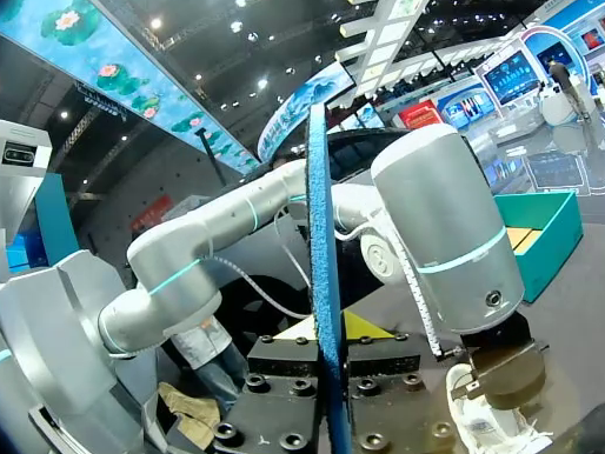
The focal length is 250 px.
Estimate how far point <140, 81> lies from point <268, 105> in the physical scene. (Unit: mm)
3827 mm
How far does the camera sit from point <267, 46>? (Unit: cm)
482.8 cm
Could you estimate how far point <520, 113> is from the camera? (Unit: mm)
4062 mm
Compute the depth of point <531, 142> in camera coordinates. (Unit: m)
3.679 m
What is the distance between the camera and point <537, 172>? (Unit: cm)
334.7 cm
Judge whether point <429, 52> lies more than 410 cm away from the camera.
yep
